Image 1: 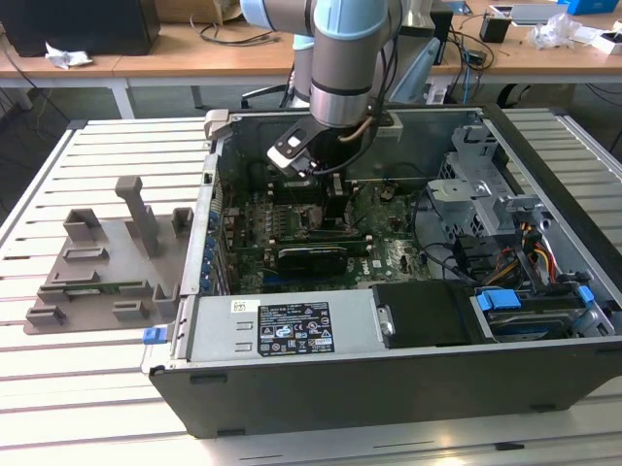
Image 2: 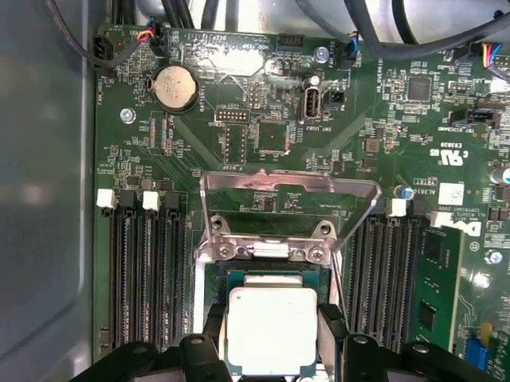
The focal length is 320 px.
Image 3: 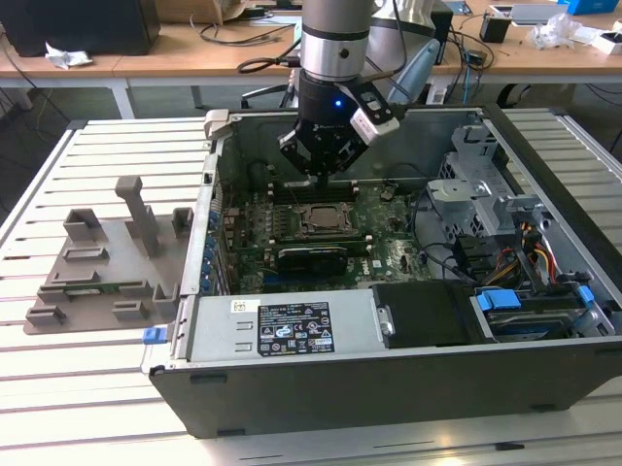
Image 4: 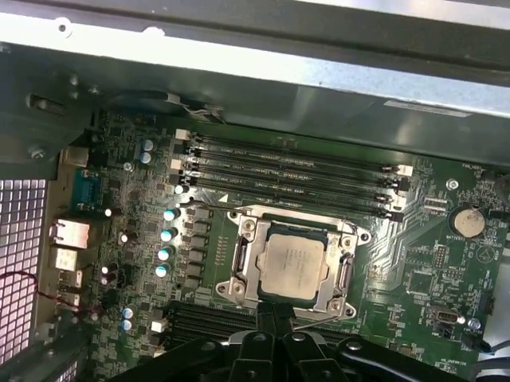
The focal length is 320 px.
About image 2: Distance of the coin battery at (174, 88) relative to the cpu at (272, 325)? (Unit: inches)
4.8 inches or so.

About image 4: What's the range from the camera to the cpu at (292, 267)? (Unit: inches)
It's 8.7 inches away.

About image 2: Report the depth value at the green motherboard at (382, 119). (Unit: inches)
Its depth is about 6.4 inches.

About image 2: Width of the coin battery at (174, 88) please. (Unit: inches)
Around 0.8 inches across.

